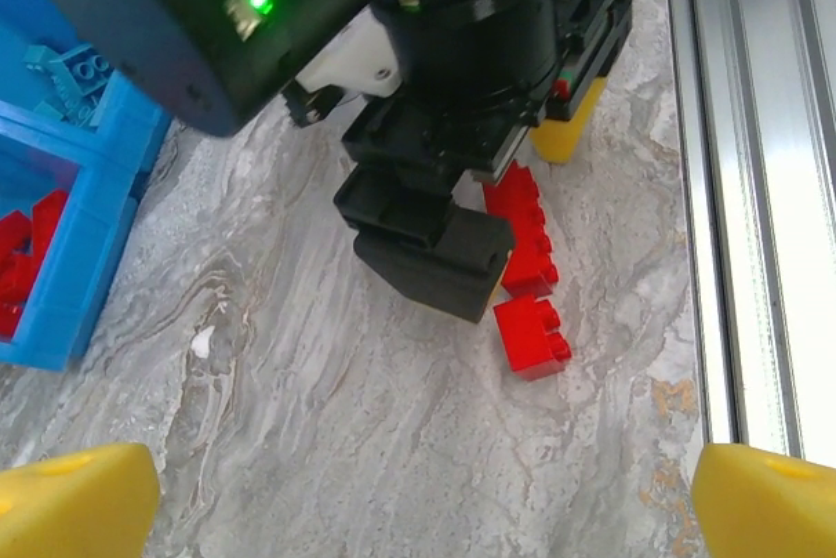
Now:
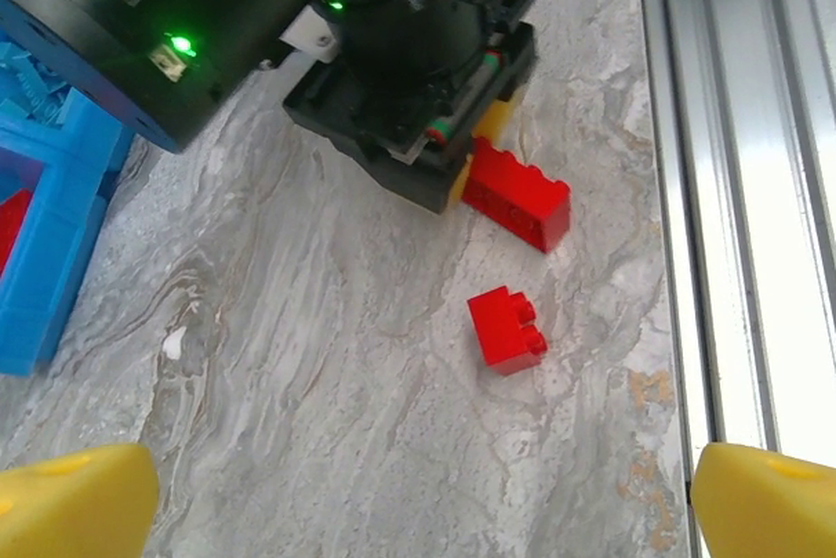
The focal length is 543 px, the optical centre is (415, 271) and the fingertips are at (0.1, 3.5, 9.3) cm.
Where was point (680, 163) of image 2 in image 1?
[706, 171]
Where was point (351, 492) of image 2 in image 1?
[375, 492]
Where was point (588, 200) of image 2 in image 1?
[614, 210]
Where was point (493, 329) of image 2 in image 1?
[518, 335]
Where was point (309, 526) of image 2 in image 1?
[334, 524]
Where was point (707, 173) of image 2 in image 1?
[733, 181]
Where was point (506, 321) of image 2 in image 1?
[532, 328]
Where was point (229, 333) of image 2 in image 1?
[256, 333]
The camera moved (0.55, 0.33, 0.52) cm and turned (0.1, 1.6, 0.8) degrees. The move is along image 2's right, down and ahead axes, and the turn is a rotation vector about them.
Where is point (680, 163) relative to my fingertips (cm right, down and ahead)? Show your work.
Match in image 1: (706, 171)
Lens distortion: small
With the camera's turn undone = (706, 171) rotated by (-0.1, -1.6, -0.8) degrees = (685, 170)
Disparity in y = 170 − 163 = 7 px, too small to triangulate
Depth by eye ≈ 26.0 cm
Right of the camera = (x − centre x) × depth ÷ focal length = (680 − 415) × 26.0 ÷ 543 = 12.7 cm
Down from the camera = (y − centre y) × depth ÷ focal length = (163 − 271) × 26.0 ÷ 543 = -5.2 cm
Offset = (right, down, depth) − fingertips = (12.7, -5.2, 26.0) − (0.1, 3.5, 9.3) = (12.6, -8.7, 16.7) cm
Is that point where the fingertips would close? no
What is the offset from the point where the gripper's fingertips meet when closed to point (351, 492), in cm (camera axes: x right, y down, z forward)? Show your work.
Match in image 1: (375, 492)
Lens distortion: small
With the camera's turn undone = (375, 492) rotated by (-0.1, -1.6, -0.8) degrees = (363, 494)
Disparity in x = 363 − 351 = 12 px
Pixels from centre = 363 − 415 = -52 px
Depth = (focal length × move right − pixels from centre × move ahead) ÷ disparity = (543 × 0.55 − (-52) × 0.52) ÷ 12 = (298.65 − (-27.04)) ÷ 12 = 325.69 ÷ 12 = 27.1 cm
Right of the camera = (x − centre x) × depth ÷ focal length = (351 − 415) × 27.1 ÷ 543 = -3.2 cm
Down from the camera = (y − centre y) × depth ÷ focal length = (492 − 271) × 27.1 ÷ 543 = 11.0 cm
Offset = (right, down, depth) − fingertips = (-3.2, 11.0, 27.1) − (0.1, 3.5, 9.3) = (-3.3, 7.5, 17.8) cm
Is that point where the fingertips would close? no
